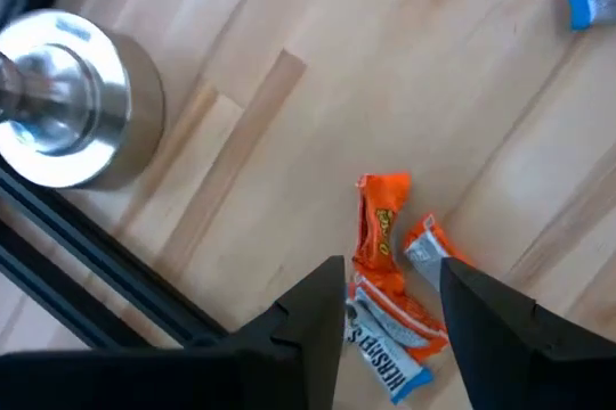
Given the gripper's current pointing direction, how far ahead of the fingertips is the silver-and-blue bar at 385,341?
10.9 cm
you're the gripper. is the orange-wrapped candy at 381,216 less than 9.8 cm from your fingertips? (Y/N)
N
Relative to the claw's center line in the wrist camera, how far up or down is the silver-and-blue bar at 385,341?
down: 11.6 cm
